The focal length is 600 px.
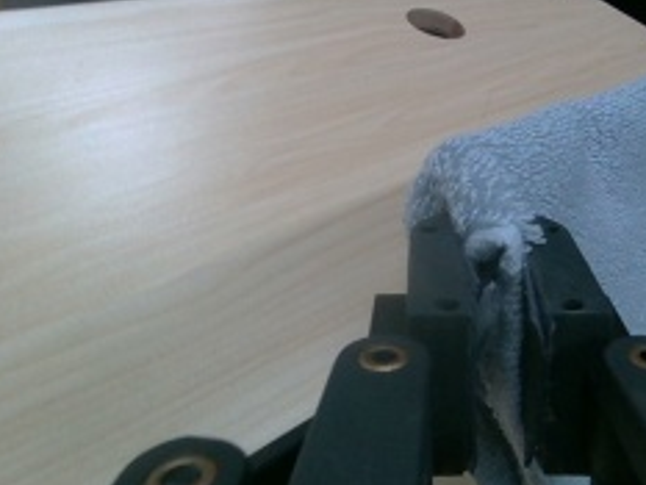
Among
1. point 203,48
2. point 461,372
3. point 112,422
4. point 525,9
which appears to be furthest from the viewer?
point 525,9

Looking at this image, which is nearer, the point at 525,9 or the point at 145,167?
the point at 145,167

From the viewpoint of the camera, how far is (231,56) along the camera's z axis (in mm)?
388

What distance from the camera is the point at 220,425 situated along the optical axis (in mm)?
218

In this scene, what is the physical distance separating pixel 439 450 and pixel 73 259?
21.5 centimetres

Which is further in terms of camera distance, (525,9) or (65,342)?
(525,9)

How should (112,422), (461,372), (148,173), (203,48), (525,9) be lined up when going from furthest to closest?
1. (525,9)
2. (203,48)
3. (148,173)
4. (112,422)
5. (461,372)

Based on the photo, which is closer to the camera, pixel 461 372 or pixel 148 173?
pixel 461 372

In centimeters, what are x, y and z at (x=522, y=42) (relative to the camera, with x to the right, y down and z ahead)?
(16.8, -16.9, 48.3)

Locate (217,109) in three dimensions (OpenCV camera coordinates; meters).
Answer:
(-0.056, -0.074, 0.346)

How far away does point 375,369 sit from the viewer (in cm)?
6.9

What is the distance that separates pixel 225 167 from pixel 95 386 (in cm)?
12.9

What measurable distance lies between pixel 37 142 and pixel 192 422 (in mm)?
164

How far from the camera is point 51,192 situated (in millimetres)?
284

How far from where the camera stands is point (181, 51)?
382mm

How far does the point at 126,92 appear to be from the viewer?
1.129ft

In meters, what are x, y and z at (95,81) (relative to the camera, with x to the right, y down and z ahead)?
(-0.120, -0.087, 0.346)

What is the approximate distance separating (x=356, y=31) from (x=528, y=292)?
0.390 m

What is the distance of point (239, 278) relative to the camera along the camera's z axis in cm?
26.5

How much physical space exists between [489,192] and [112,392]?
163 mm

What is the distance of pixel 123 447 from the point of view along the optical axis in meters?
0.210

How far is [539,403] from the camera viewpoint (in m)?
0.076

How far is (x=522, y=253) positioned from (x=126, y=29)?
1.169ft
